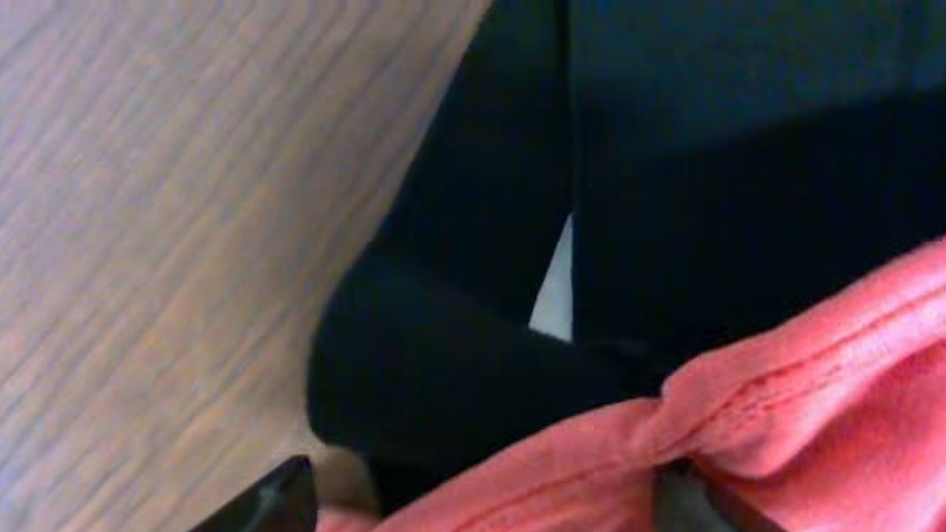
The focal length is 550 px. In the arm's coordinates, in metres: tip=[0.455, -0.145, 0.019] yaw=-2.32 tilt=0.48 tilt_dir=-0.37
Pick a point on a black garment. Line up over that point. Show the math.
Black garment: at (705, 166)
Going straight down, the gripper lands at: (482, 495)
Gap right in the picture ~ 0.042 m
Gap up in the picture ~ 0.062 m
Picture right, in the arm's axes = (cos(yaw), sin(yaw)) = (cos(-2.32), sin(-2.32)) = (-0.681, -0.732)
Picture up, in the arm's axes = (-sin(yaw), cos(yaw)) = (0.732, -0.681)
Move = gap right * picture right + gap up * picture up = 0.042 * (-0.681, -0.732) + 0.062 * (0.732, -0.681) = (0.017, -0.073) m
New position = tip + move = (0.455, -0.145) + (0.017, -0.073) = (0.472, -0.218) m
Length of the move = sqrt(0.017**2 + (-0.073)**2) = 0.075 m
Lined up to begin with (within 0.02 m)? 0.075 >= 0.02, so no
